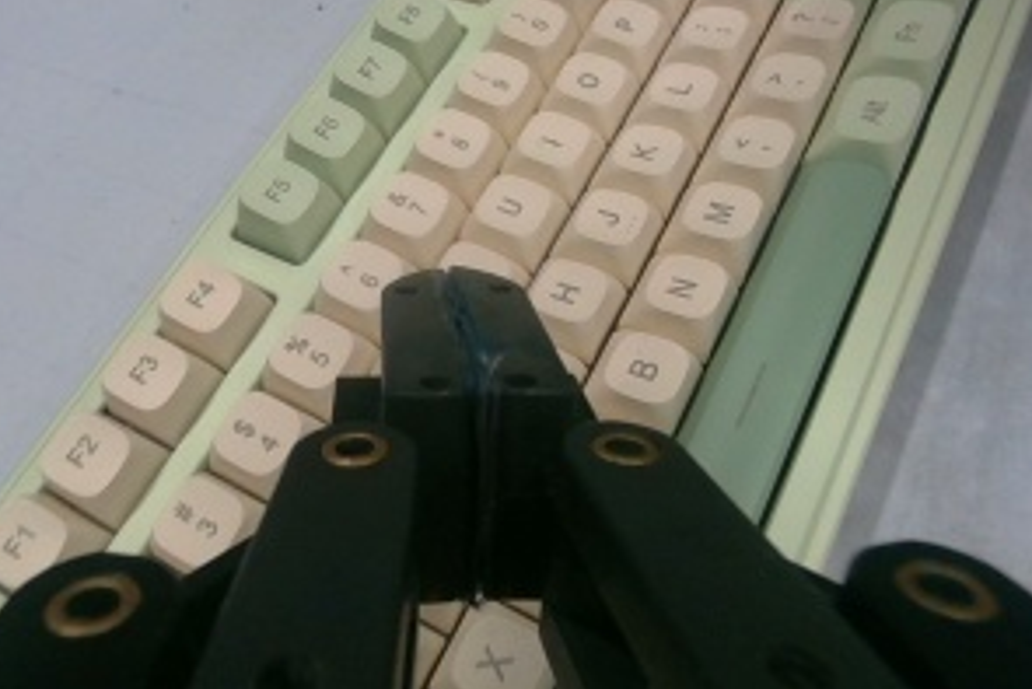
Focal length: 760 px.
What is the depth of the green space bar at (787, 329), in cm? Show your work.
Physical span ~ 1.6 cm
Opposite edges: (739, 308), (828, 348)
Span in pixels = sqrt((828 - 739)**2 + (348 - 308)**2) = 98 px
Distance = focal length * physical span / span in pixels = 760 * 1.6 / 98 = 12.4 cm
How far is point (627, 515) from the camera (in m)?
0.068
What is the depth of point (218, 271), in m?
0.155
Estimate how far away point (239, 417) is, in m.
0.141
